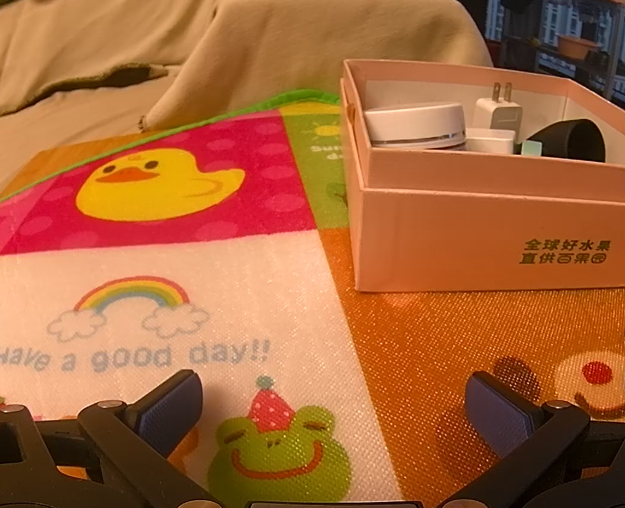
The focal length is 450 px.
- In this picture, how far from the camera is the colourful mat at (x=137, y=284), in mm? Just the number.
= 210
- Distance of the white round jar at (x=414, y=125) from the lens, in mm? Just the number.
= 204
- Now determine: the spot at (x=129, y=479) or the pink cardboard box at (x=529, y=229), which is farther from the camera?
= pink cardboard box at (x=529, y=229)
- the depth at the white plug adapter at (x=496, y=112), in mm? Just the number.
= 310
- Given 970 mm, is the spot at (x=554, y=61) nearer the camera than that? True or false?
= False.
- Distance of the beige-covered sofa at (x=47, y=42) from the lens, in mm? Just the number.
= 831
- From the camera's point of view, is the spot at (x=24, y=197) or the spot at (x=540, y=65) farther away?
= spot at (x=540, y=65)
